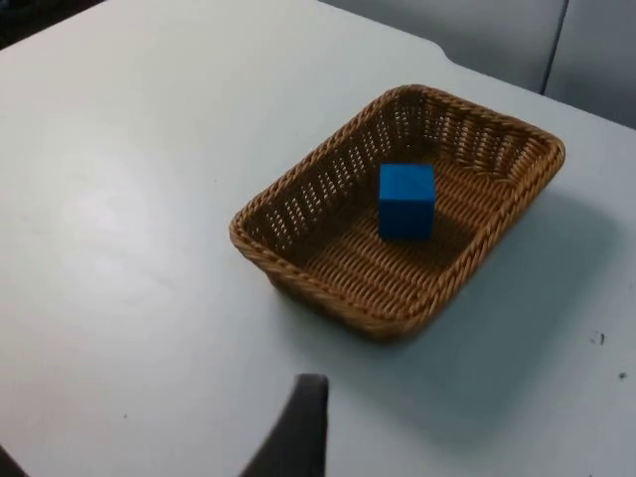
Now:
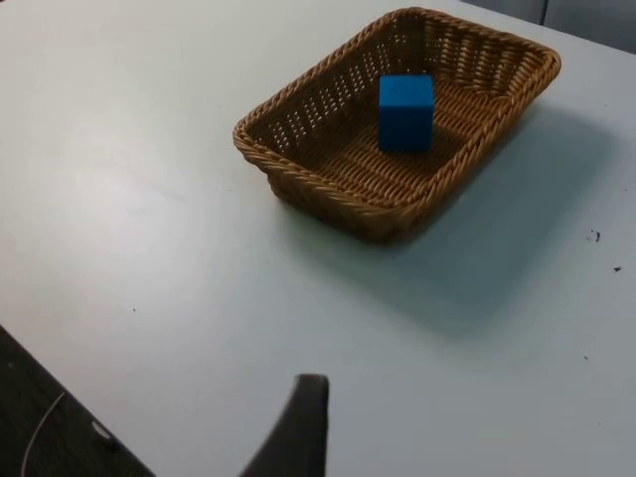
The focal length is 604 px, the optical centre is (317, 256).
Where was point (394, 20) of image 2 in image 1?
[395, 97]
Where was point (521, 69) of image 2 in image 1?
[524, 154]
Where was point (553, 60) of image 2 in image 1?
[557, 149]
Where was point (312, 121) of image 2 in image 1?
[310, 206]
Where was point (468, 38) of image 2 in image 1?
[470, 119]
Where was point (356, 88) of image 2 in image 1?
[355, 169]
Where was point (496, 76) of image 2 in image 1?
[498, 158]
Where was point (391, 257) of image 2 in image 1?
[391, 360]
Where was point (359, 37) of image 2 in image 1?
[359, 117]
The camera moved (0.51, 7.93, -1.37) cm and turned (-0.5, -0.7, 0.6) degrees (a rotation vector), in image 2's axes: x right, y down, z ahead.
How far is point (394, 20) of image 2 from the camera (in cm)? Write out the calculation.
In image 1: (395, 97)
Lens distortion: small
With the camera's turn undone = (395, 97) rotated by (0.5, 0.7, -0.6) degrees = (401, 90)
Shift in y = 90 - 20 = 70 px
Pixels from centre = 90 - 256 = -166 px
Depth = (focal length · move down - pixels from centre · move ahead) / shift = (604 · 7.93 - (-166) · (-1.37)) / 70 = (4789.72 - 227.42) / 70 = 4562.3 / 70 = 65.2 cm
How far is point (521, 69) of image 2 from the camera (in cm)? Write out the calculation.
In image 1: (524, 154)
Lens distortion: small
With the camera's turn undone = (524, 154) rotated by (0.5, 0.7, -0.6) degrees = (531, 146)
Shift in y = 146 - 69 = 77 px
Pixels from centre = 146 - 256 = -110 px
Depth = (focal length · move down - pixels from centre · move ahead) / shift = (604 · 7.93 - (-110) · (-1.37)) / 77 = (4789.72 - 150.7) / 77 = 4639.02 / 77 = 60.2 cm
